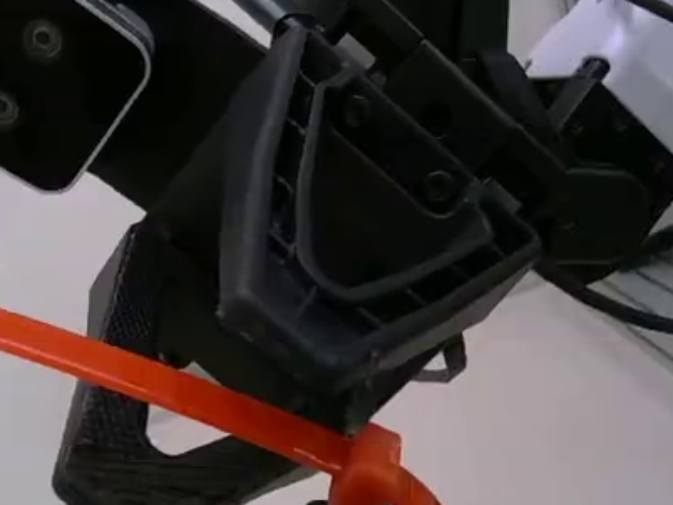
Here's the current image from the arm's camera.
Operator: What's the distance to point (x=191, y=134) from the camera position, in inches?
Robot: About 6.7 in.
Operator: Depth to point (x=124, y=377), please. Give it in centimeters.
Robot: Maybe 7.5 cm.
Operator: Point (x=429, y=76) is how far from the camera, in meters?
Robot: 0.149 m from the camera.
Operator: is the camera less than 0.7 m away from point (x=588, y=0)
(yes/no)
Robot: yes
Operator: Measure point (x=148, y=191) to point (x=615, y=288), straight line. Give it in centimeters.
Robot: approx 72.1 cm
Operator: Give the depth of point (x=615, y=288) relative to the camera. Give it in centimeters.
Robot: I'd estimate 78.1 cm.
